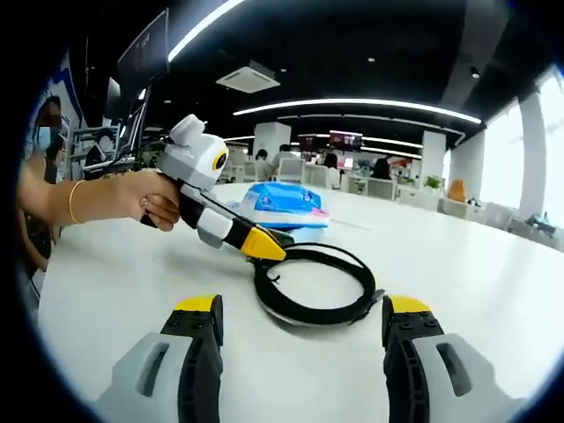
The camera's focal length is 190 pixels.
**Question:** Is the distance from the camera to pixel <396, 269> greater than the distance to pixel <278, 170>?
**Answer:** No.

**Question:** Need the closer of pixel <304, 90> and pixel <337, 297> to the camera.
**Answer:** pixel <337, 297>

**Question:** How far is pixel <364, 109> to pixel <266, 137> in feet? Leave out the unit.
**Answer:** 9.6

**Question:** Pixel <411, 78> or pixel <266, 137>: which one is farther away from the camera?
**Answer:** pixel <266, 137>

